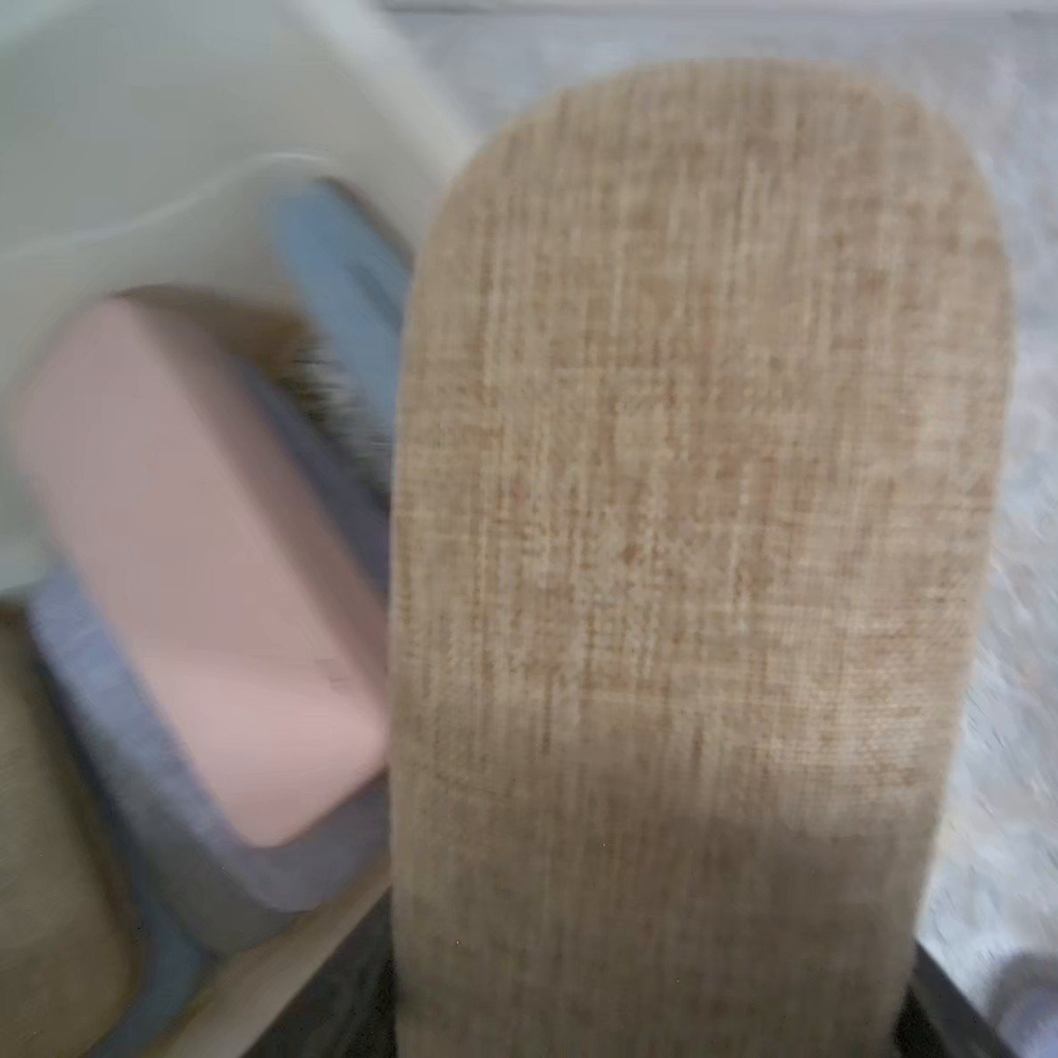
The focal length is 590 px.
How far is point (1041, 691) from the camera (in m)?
0.313
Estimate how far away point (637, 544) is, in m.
0.052
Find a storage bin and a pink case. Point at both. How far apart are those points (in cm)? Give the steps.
Storage bin: at (53, 156), depth ≈ 16.0 cm
Pink case: at (223, 578), depth ≈ 17.8 cm
Gap across the image ≈ 11.3 cm
Depth gap = 17.8 - 16.0 = 1.8 cm
Straight-line distance = sqrt(gap across the image^2 + depth gap^2) = sqrt(11.3^2 + 1.8^2) = 11.4 cm
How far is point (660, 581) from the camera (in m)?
0.052
